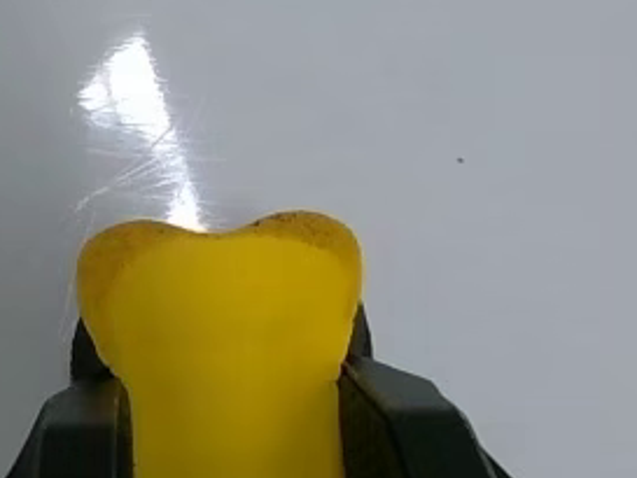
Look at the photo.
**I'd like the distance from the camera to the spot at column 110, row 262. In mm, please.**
Approximately 102 millimeters.

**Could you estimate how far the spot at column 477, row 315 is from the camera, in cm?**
Approximately 13.5 centimeters.

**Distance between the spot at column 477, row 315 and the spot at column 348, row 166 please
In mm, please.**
Approximately 28 millimeters.

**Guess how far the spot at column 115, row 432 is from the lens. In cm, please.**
Approximately 8.0 centimeters.

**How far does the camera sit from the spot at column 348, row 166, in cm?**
Approximately 13.9 centimeters.

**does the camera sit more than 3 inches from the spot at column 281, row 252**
Yes.

